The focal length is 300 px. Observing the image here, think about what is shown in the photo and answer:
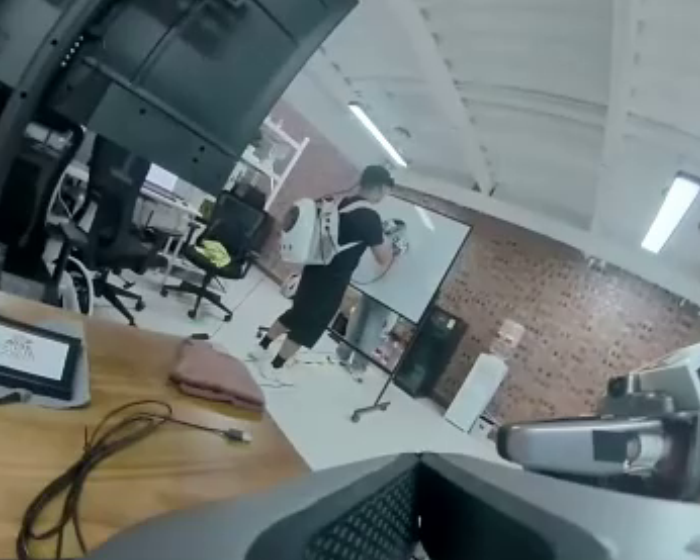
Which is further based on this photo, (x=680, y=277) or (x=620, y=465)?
(x=680, y=277)

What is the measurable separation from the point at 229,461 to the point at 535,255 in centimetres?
341.9

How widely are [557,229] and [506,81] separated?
1733 millimetres

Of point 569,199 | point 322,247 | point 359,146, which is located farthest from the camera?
point 359,146

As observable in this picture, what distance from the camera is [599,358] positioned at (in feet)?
7.399

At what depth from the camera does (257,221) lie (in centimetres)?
301.0

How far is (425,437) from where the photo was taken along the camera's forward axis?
7.096 feet

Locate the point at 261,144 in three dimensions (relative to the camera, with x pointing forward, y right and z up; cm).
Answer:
(338.1, -101.5, 151.5)

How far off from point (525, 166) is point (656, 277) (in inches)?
73.33

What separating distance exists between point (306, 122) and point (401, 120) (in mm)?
1322

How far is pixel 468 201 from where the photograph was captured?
355.4cm

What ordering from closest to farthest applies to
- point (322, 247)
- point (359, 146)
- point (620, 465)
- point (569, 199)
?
point (620, 465)
point (322, 247)
point (569, 199)
point (359, 146)

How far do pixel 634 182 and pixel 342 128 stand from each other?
11.784 feet

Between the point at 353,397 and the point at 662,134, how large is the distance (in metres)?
3.069

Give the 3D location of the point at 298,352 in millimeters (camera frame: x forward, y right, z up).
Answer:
(2780, -483, -657)

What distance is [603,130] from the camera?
172.6 cm

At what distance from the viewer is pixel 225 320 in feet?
8.694

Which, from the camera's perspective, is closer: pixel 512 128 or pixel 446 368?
pixel 512 128

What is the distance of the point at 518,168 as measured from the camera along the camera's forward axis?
2903mm

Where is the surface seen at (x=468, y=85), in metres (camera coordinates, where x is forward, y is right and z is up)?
(2.337, 0.952, 1.745)

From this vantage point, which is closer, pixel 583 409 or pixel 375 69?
pixel 583 409

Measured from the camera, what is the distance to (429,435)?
2207mm

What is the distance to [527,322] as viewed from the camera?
2.749m
